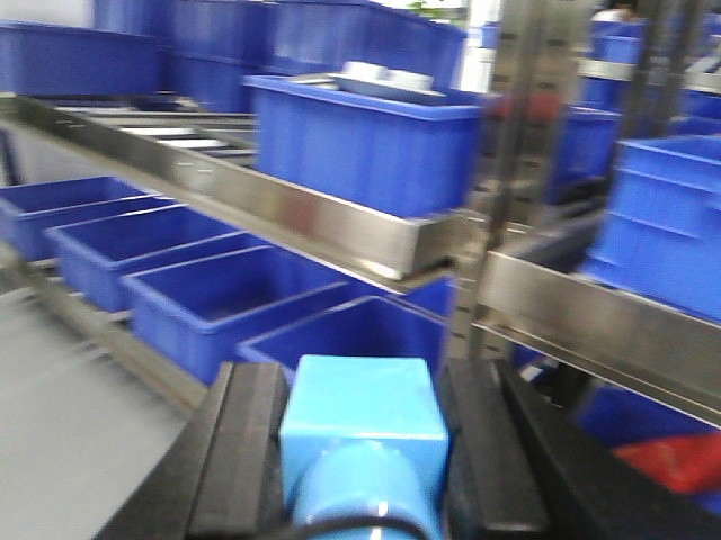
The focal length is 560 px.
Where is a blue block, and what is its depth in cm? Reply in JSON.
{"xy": [364, 435], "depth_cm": 9.7}
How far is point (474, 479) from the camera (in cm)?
8.3
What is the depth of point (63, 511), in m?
1.450
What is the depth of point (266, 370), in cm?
11.1
